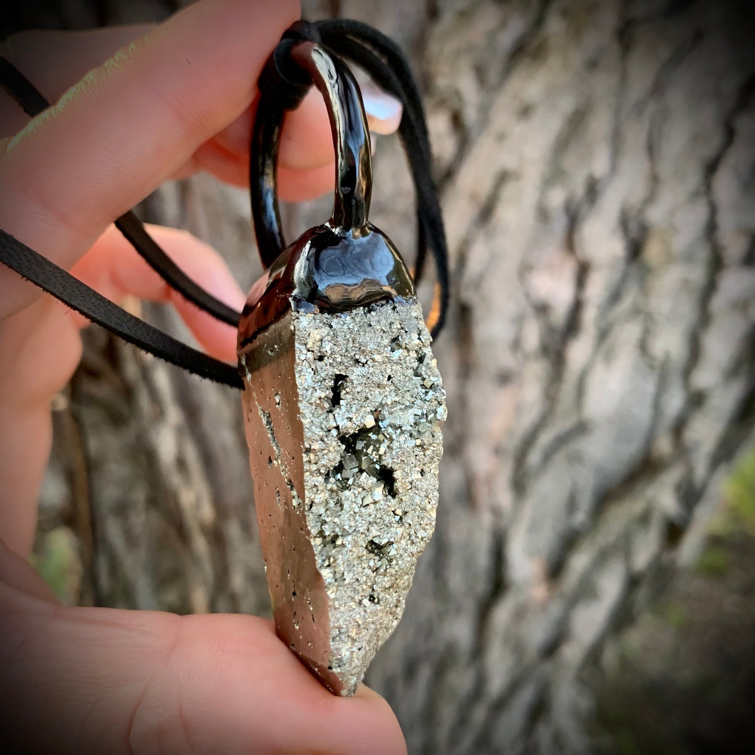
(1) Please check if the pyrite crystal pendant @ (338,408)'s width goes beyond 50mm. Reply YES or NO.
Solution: NO
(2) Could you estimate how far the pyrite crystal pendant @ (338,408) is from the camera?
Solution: 90mm
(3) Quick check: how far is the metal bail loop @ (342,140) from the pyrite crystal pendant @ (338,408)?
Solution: 30mm
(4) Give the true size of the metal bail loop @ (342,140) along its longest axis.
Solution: 25mm
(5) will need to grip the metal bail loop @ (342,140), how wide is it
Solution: 14mm
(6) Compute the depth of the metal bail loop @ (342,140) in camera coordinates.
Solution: 91mm
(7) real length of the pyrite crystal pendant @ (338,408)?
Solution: 74mm
